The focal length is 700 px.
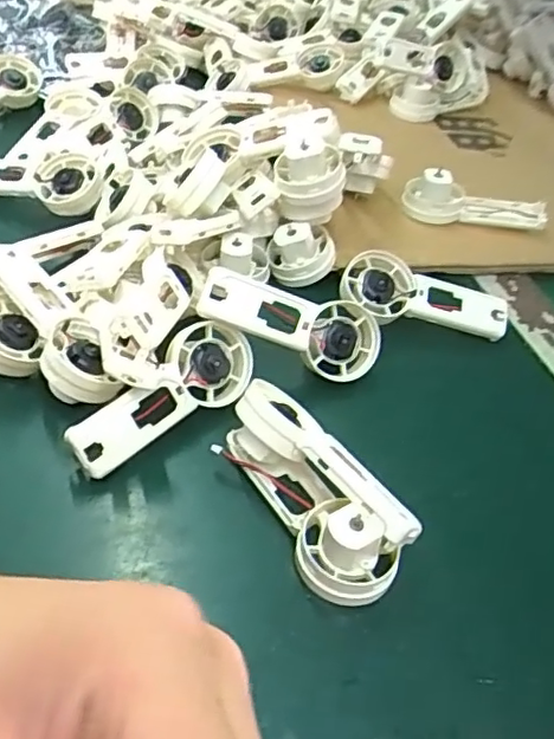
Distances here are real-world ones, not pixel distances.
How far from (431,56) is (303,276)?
27.7cm

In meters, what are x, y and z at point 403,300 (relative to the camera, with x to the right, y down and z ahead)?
(0.069, -0.038, 0.381)

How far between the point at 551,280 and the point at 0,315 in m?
0.35

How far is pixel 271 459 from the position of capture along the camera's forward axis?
0.30 m

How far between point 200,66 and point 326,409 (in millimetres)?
418

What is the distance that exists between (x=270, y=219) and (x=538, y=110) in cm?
36.7

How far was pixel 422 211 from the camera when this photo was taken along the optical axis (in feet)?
1.46

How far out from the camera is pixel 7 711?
0.12 meters

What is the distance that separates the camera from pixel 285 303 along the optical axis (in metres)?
0.34

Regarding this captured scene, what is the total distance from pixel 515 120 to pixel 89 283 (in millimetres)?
447

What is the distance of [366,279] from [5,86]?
0.34 metres

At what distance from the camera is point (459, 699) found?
24.9cm

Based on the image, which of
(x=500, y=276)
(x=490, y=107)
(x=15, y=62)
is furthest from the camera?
(x=490, y=107)

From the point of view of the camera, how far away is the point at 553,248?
0.45 m

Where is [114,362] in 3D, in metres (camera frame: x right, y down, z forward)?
(-0.065, -0.003, 0.280)

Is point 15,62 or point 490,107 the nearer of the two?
point 15,62

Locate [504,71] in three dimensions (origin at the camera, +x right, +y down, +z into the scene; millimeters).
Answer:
(225, -295, 679)

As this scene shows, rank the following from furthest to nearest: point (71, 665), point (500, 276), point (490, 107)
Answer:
1. point (490, 107)
2. point (500, 276)
3. point (71, 665)

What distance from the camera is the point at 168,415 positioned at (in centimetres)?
31.0

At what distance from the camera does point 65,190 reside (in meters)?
0.43

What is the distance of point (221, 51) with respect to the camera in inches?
23.47

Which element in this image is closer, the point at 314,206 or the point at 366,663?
the point at 366,663

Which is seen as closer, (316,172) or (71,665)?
(71,665)
